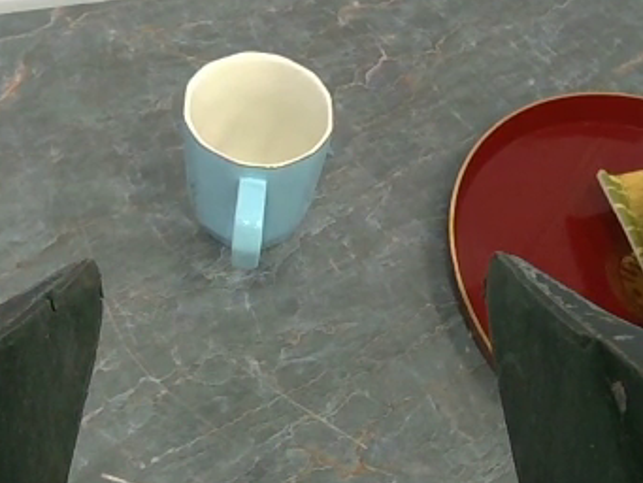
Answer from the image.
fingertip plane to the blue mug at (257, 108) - 23.5 centimetres.
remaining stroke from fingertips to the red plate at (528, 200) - 24.7 centimetres.
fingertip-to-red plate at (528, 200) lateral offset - Right by 16.3 centimetres.
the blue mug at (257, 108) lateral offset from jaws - Left by 2.5 centimetres.
